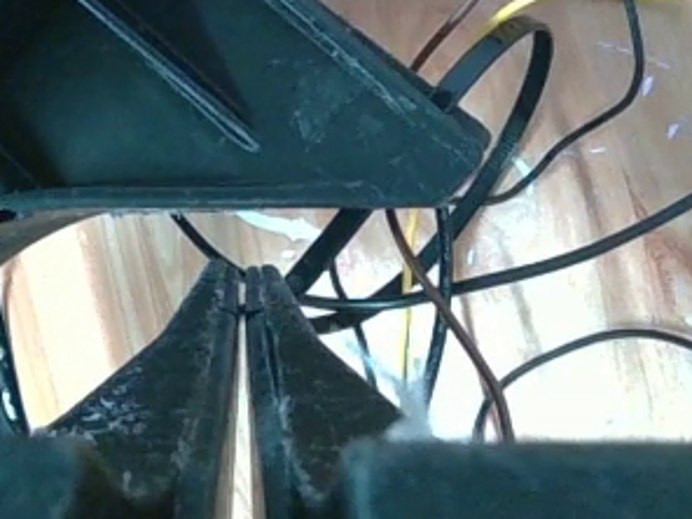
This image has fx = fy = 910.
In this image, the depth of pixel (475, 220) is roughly 0.220 metres.
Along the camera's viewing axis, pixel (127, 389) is 0.092 metres out.
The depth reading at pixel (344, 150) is 0.149 metres.
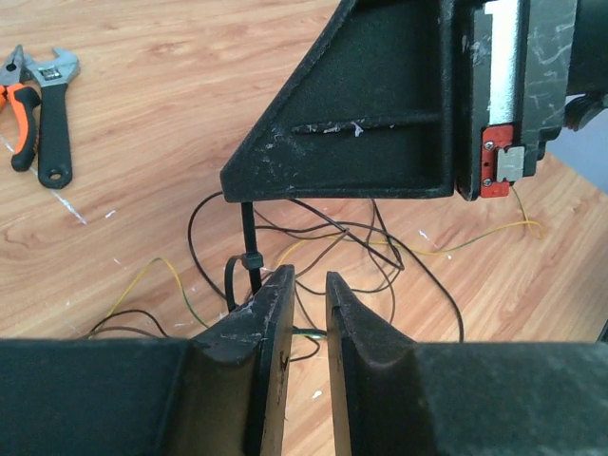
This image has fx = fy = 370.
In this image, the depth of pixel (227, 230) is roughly 0.322 metres.
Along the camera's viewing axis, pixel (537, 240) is 0.408 metres out.
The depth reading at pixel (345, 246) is 0.342 metres.
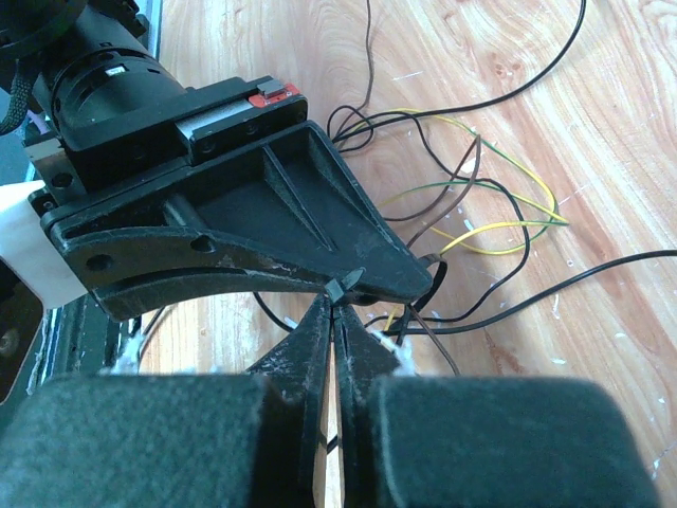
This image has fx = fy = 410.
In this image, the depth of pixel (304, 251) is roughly 0.140 metres.
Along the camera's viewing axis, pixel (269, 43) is 0.363 metres out.
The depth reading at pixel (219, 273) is 0.148 metres.
